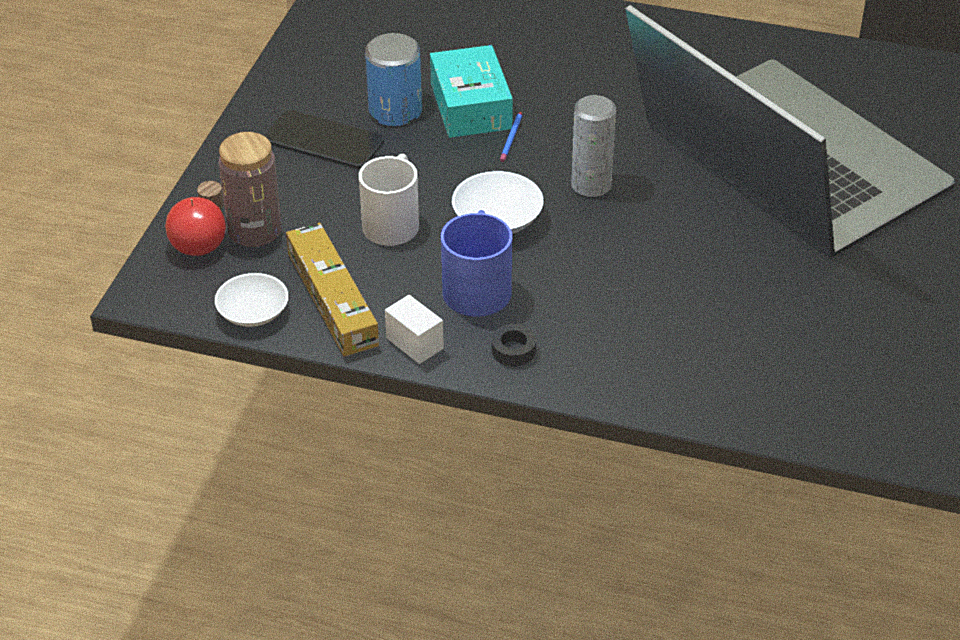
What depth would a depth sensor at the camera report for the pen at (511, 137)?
approx. 8 feet
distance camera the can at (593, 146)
approx. 8 feet
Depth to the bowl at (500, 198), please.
approx. 8 feet
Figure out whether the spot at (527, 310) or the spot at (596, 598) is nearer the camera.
the spot at (527, 310)
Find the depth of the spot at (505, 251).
approx. 7 feet
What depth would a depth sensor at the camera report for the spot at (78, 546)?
approx. 9 feet
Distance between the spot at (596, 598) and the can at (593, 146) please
approx. 3 feet
